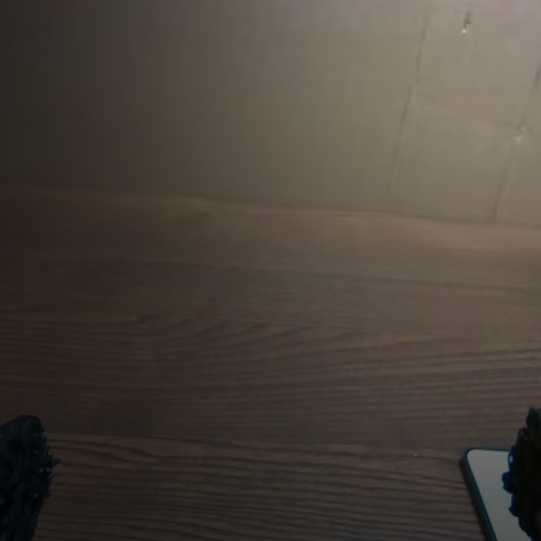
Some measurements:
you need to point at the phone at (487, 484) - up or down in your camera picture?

down

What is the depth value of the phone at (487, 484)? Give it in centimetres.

28.5 centimetres

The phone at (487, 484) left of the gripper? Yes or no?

no

